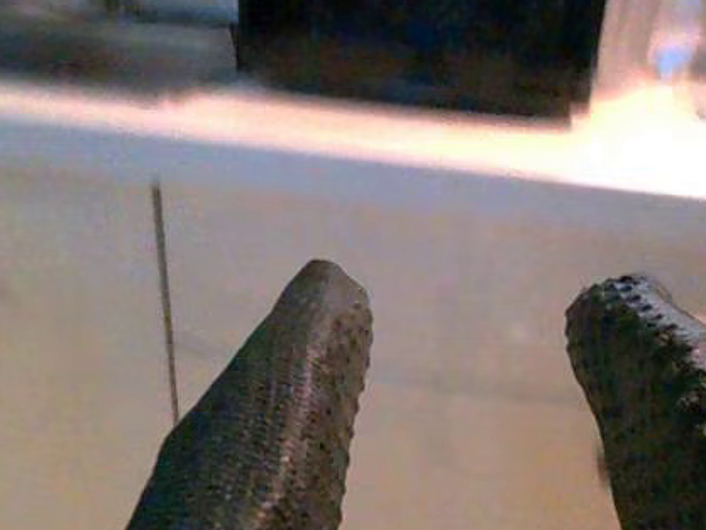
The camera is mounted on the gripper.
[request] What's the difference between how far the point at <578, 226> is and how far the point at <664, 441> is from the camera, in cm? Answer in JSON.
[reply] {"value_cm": 33}
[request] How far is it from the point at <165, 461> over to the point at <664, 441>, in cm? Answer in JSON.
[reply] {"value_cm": 5}
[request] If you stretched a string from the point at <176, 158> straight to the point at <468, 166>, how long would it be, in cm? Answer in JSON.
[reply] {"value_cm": 19}
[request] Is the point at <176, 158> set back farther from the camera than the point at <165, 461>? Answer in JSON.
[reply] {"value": true}
